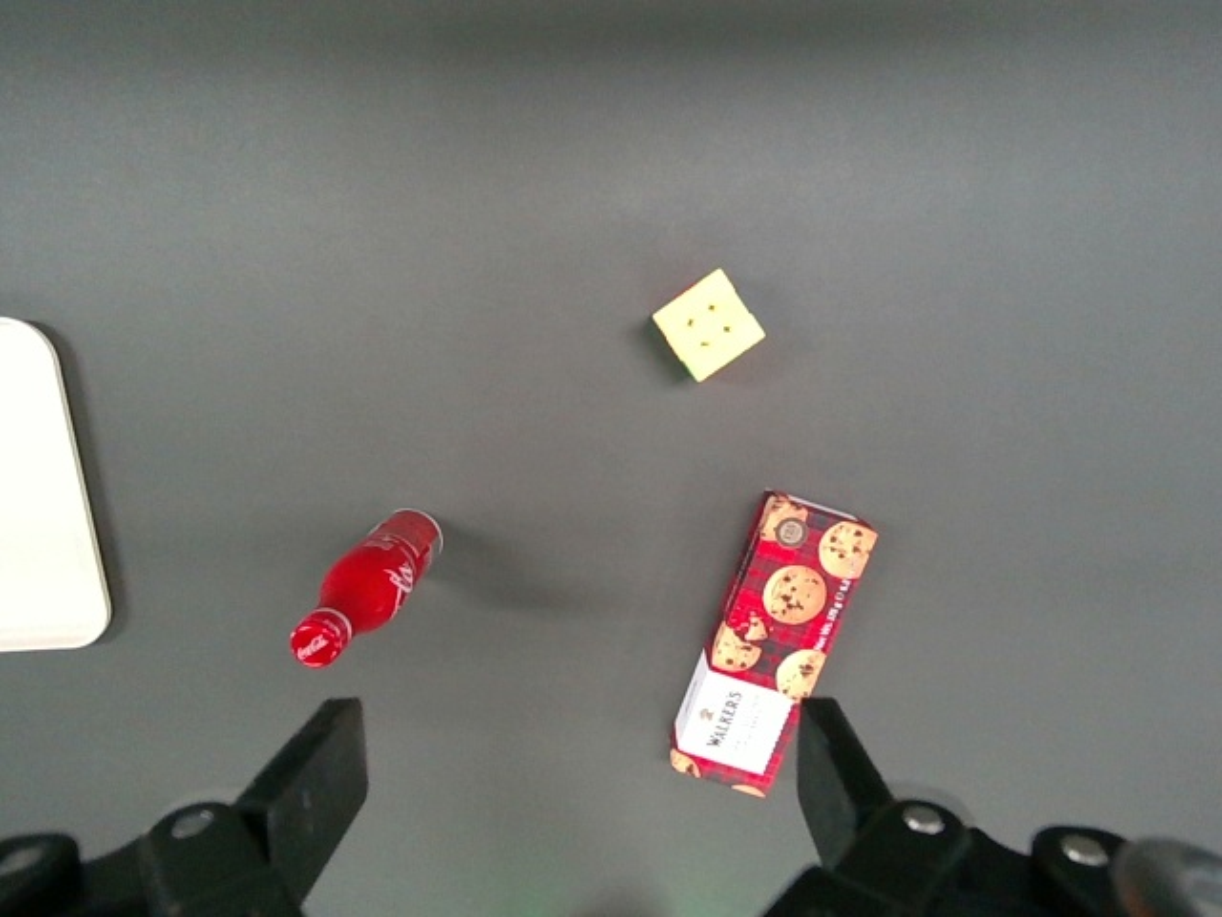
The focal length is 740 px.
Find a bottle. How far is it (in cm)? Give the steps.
Location: (371, 581)
Edge pixels: (337, 561), (393, 617)
Apparent size = √((393 − 337)² + (617 − 561)²) = 79 px
Physical size ≈ 5.2 cm
Depth = focal length × physical size / apparent size = 740 × 5.2 / 79 = 48.7 cm
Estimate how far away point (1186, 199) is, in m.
0.544
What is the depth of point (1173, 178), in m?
0.540
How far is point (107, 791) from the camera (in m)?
0.640
